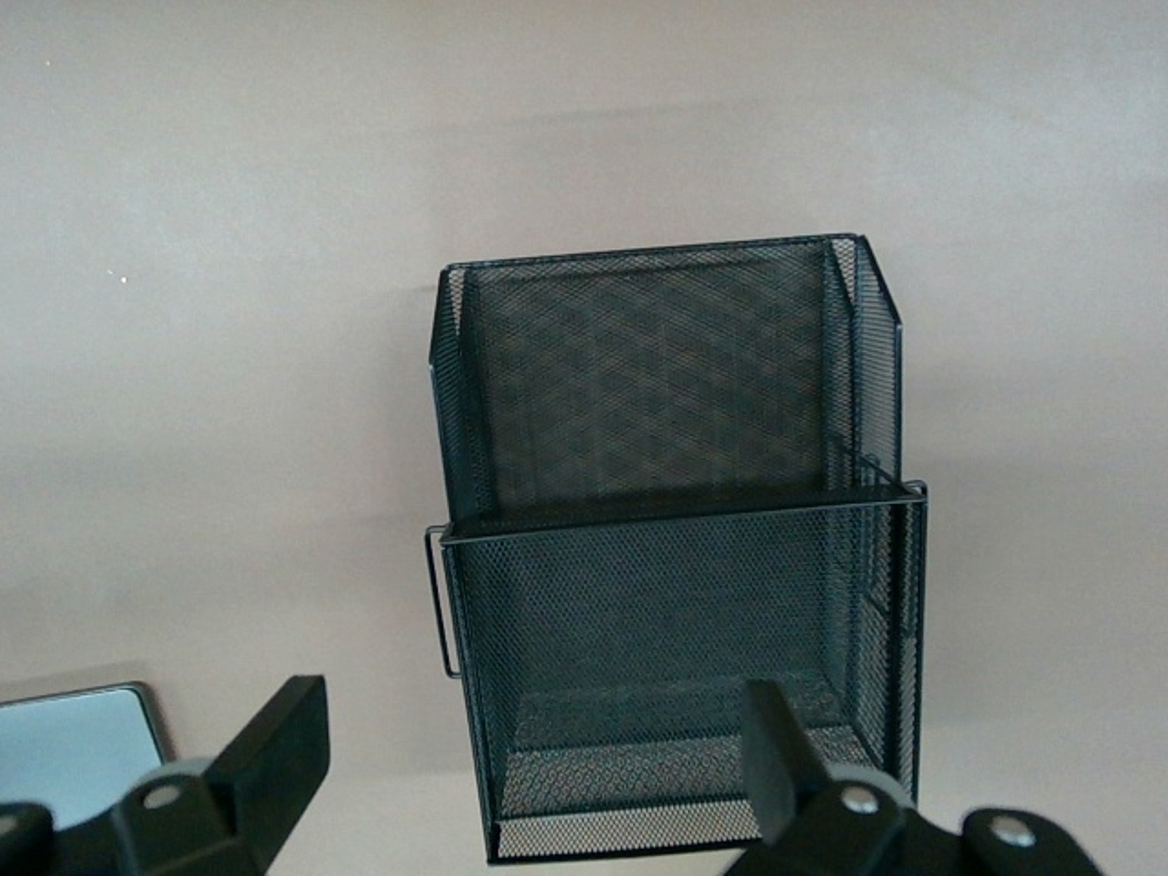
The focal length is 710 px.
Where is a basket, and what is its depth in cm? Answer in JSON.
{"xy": [687, 519], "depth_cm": 34.8}
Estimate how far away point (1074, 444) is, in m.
0.503
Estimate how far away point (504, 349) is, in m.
0.483
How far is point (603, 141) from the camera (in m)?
0.455
